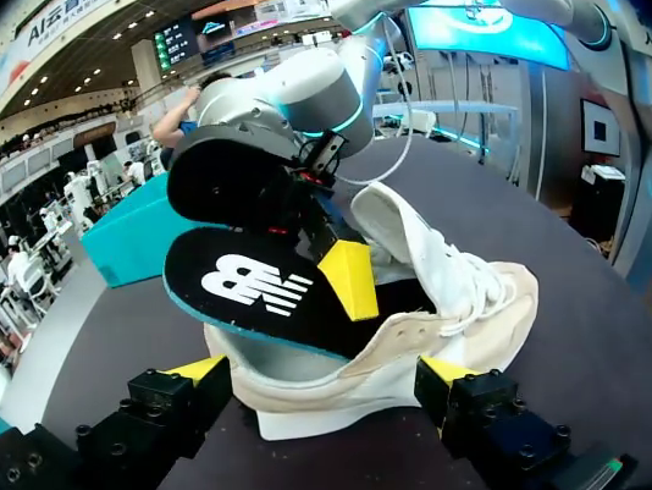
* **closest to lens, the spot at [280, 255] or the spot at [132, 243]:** The spot at [280, 255]
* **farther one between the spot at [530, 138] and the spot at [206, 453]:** The spot at [530, 138]
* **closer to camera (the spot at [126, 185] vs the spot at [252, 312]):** The spot at [252, 312]
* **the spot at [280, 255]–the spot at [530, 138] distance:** 2044 millimeters
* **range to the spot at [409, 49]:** 3789 millimeters
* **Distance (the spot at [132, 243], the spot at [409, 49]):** 5505 millimeters
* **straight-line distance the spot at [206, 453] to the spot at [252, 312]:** 183 millimeters
